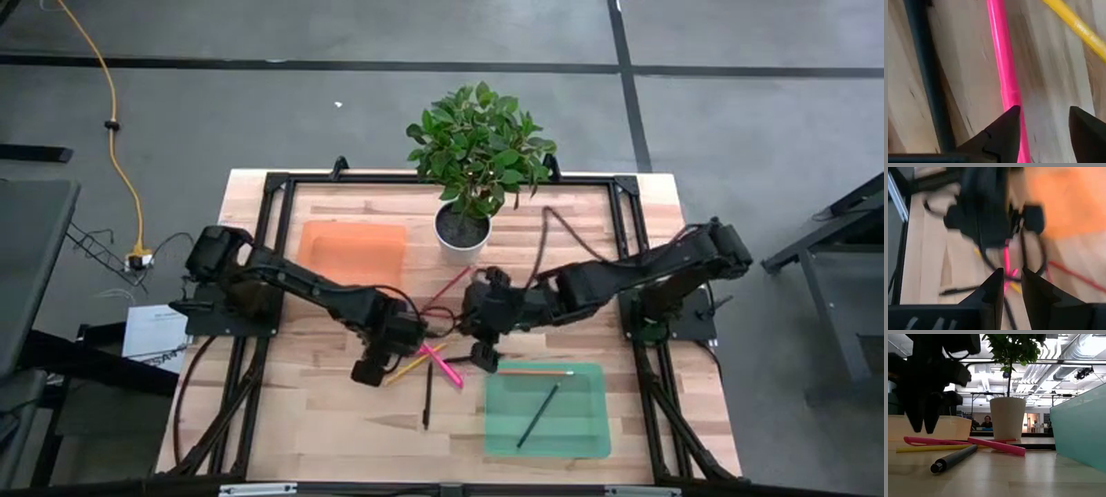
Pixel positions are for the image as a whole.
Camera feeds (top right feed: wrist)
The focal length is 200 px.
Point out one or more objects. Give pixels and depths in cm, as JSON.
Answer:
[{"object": "dark pen", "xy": [924, 67], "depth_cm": 12.4}, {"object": "pink pen", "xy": [1004, 61], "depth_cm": 11.6}, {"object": "yellow pencil", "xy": [1078, 25], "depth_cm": 11.4}]

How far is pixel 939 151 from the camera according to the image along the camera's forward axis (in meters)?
0.147

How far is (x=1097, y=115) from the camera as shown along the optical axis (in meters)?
0.132

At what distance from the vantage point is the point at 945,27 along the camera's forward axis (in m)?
0.124

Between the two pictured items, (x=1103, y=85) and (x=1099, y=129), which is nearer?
(x=1099, y=129)

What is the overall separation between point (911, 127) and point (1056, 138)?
0.100 meters

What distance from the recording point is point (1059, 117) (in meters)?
0.134

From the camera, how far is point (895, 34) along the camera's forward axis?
0.127 m

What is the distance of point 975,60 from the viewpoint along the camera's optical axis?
12.8 centimetres

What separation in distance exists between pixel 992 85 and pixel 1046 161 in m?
0.072

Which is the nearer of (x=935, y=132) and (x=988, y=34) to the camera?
(x=988, y=34)

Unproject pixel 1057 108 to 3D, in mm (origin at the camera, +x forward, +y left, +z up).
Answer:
(132, -42, -19)

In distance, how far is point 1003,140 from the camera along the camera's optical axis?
6.8cm

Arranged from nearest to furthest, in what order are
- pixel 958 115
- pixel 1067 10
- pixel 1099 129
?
pixel 1099 129 → pixel 1067 10 → pixel 958 115

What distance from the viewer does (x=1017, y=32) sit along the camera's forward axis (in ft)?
0.397

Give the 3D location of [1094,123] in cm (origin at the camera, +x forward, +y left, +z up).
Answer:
(7.6, -4.0, -1.7)

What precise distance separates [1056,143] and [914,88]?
0.340 feet
